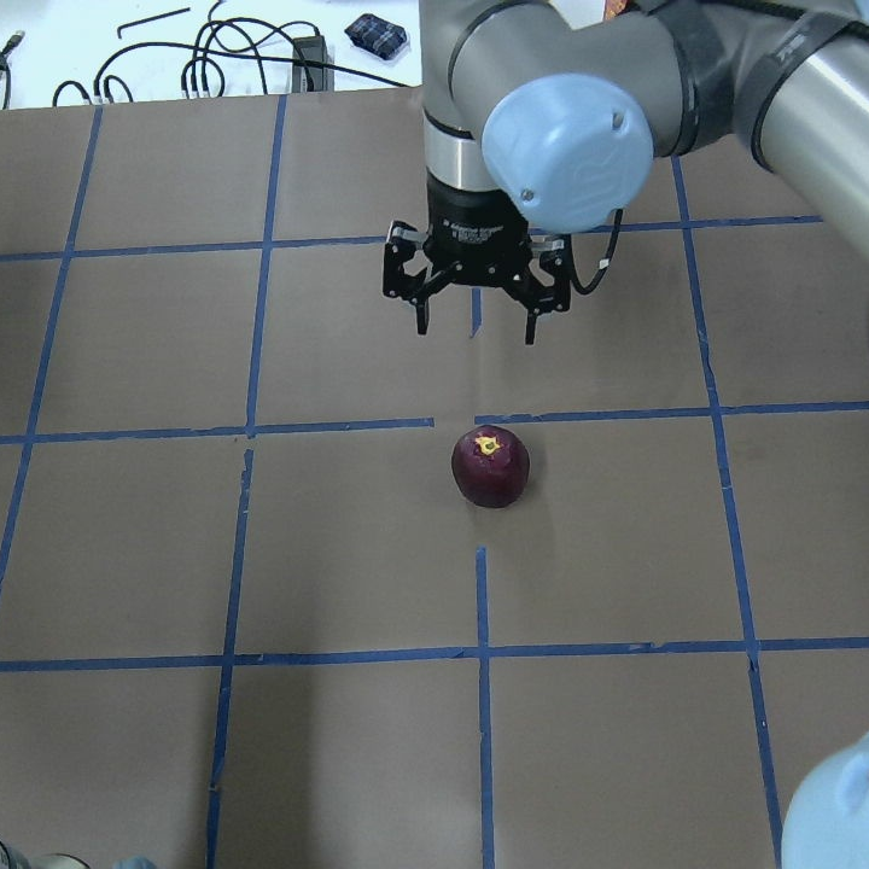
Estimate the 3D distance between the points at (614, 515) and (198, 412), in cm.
45.3
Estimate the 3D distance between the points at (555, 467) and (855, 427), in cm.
30.8
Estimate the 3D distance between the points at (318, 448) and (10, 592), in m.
0.332
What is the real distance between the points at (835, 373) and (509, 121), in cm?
60.1
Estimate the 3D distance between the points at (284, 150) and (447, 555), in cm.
56.1
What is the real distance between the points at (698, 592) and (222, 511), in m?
0.478
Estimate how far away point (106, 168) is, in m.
1.055
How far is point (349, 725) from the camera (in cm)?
76.7
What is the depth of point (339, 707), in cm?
77.2
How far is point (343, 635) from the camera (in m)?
0.799
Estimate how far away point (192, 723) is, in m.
0.774
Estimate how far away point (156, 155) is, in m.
1.058
